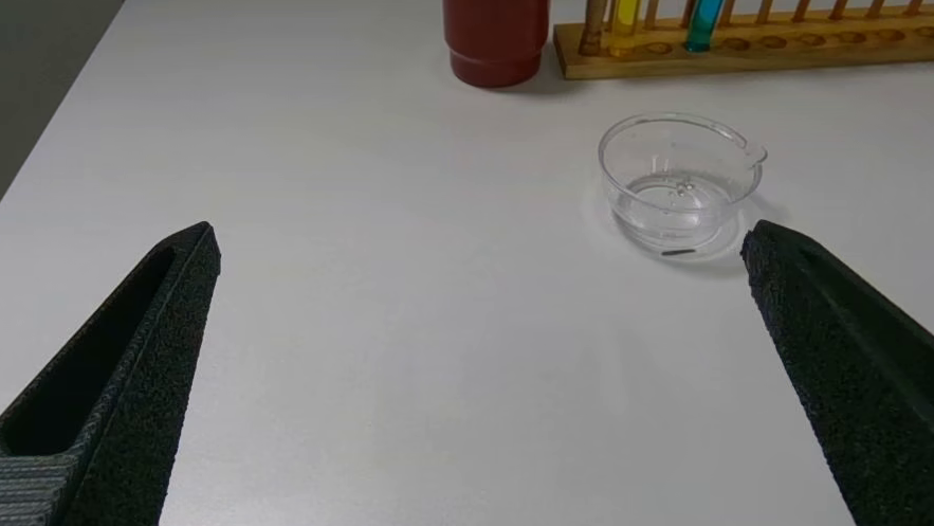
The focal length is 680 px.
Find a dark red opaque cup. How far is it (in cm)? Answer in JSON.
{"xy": [497, 2], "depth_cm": 45.9}
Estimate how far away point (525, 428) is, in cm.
31.3
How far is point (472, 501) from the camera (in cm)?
29.0
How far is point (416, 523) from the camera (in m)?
0.28
